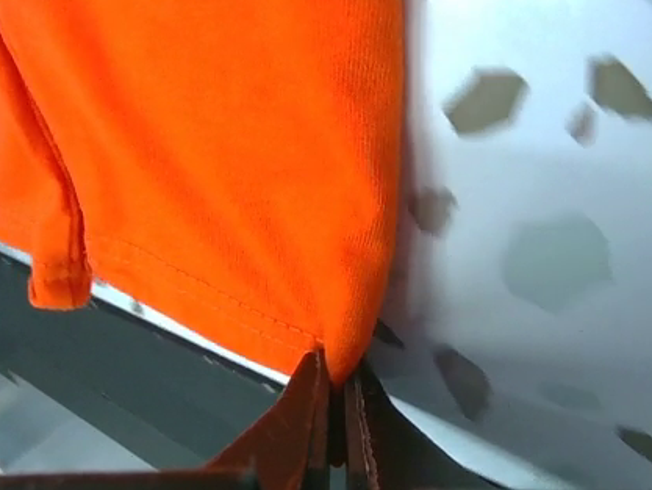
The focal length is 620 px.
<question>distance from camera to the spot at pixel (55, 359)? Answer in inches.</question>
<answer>~12.3 inches</answer>
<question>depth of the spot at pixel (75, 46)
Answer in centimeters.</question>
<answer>~13.3 centimeters</answer>
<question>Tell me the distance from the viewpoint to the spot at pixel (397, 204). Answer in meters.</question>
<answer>~0.111 meters</answer>
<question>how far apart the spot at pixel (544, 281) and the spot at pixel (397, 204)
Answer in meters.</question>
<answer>~0.029 meters</answer>
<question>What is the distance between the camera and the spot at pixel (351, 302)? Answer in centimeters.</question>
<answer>~11.8 centimeters</answer>
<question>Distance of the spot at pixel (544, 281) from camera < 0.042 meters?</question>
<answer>No</answer>
